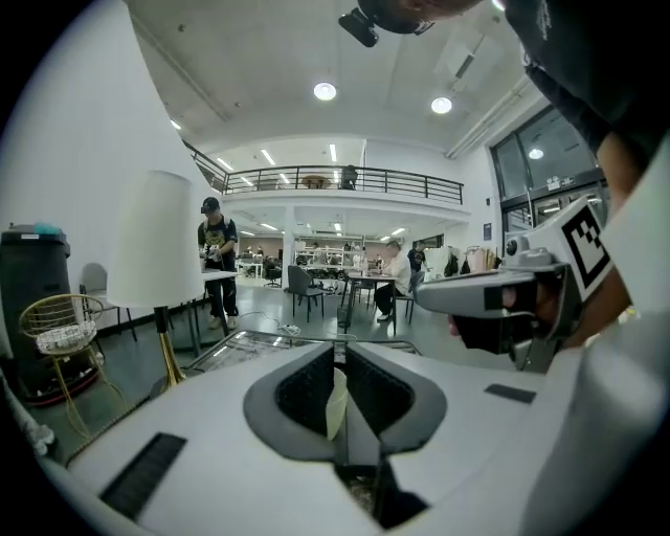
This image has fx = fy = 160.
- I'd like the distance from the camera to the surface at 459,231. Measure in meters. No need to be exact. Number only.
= 4.3
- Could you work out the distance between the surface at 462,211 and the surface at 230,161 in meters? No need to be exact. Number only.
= 9.4
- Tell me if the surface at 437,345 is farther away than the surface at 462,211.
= No.
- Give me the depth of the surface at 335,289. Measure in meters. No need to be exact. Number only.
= 4.0
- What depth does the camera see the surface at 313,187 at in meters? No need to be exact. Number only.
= 4.5
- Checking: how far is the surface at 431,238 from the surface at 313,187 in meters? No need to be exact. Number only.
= 5.4
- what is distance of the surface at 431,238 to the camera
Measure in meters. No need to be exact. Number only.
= 6.3
